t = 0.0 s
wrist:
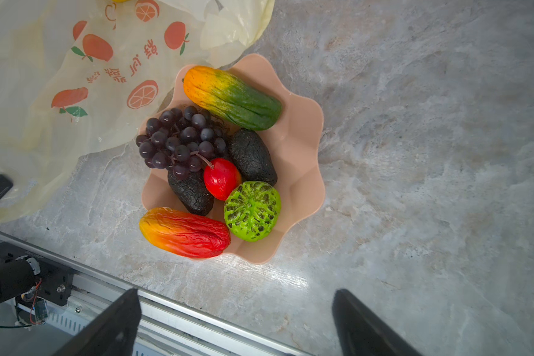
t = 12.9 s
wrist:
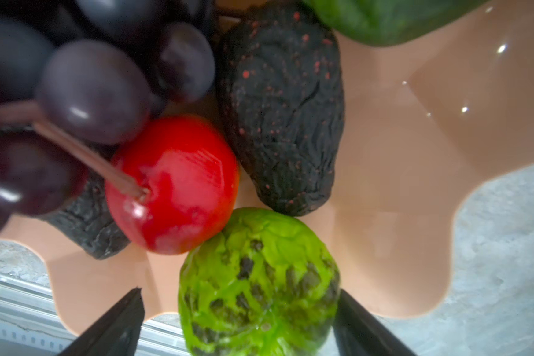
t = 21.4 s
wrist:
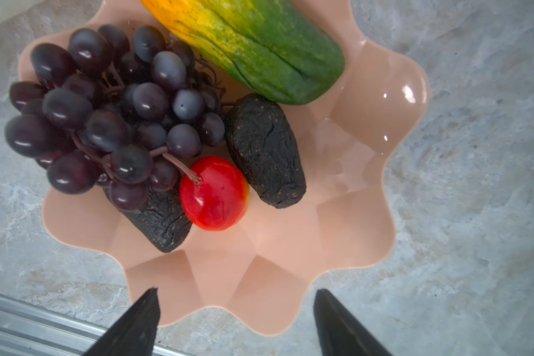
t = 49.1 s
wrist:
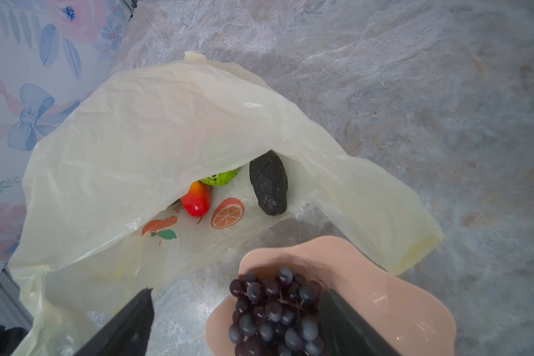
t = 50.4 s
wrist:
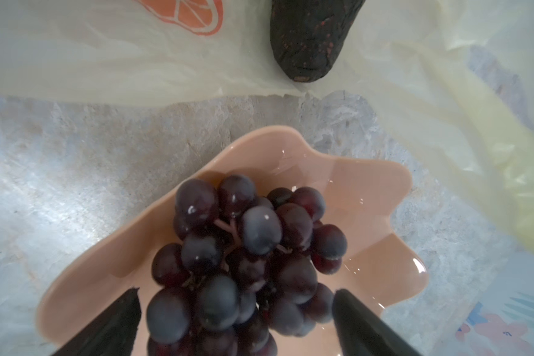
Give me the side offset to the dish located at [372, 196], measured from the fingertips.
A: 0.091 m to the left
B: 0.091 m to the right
B
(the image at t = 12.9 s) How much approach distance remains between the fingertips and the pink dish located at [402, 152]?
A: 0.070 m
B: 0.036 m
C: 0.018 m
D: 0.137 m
B
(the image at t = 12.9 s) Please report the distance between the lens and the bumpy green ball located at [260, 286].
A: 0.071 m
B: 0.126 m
A
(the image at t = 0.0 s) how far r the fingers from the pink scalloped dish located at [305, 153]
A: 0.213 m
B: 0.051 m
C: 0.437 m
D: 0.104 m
A
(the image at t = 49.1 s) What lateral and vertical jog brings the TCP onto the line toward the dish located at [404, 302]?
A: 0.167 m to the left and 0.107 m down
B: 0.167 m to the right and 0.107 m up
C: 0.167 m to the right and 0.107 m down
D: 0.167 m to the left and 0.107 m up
C
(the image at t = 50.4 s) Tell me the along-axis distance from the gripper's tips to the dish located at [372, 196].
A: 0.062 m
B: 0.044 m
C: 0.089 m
A
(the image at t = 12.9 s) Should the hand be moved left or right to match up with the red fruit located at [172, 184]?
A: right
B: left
B
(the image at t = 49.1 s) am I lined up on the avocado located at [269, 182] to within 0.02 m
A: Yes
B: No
B
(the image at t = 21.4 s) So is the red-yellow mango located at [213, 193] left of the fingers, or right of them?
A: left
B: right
A
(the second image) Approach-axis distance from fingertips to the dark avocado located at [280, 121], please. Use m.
0.011 m.
